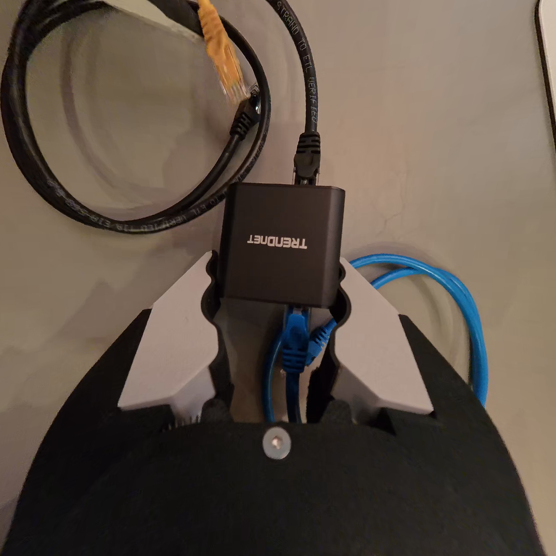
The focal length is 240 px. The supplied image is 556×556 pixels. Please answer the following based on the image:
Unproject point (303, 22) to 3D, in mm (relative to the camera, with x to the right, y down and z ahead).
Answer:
(17, -171, 161)

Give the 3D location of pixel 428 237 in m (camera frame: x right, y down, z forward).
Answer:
(0.106, -0.028, 0.168)

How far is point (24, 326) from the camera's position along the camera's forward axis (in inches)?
5.47

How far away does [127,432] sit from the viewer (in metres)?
0.054

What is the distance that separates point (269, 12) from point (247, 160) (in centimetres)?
11.0

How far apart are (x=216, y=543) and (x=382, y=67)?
241 millimetres

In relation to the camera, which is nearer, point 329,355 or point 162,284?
point 329,355

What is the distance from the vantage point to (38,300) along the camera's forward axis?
14.0cm

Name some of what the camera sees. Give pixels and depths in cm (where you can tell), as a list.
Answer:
- black cord (31, 167)
- blue cord (471, 318)
- grey counter (422, 149): 16.9 cm
- orange plug (225, 66): 11.9 cm
- blue plug (294, 342): 10.0 cm

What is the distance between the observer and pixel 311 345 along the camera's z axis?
0.146 metres

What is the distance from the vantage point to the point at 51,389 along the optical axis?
0.140 m

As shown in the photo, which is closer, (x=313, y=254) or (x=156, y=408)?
(x=156, y=408)

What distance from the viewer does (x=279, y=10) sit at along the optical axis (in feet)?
0.379

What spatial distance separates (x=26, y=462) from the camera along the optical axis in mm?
137

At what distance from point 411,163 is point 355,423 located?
0.564 feet

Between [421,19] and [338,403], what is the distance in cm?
25.5

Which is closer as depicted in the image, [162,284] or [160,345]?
[160,345]

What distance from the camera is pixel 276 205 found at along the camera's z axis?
10.0cm
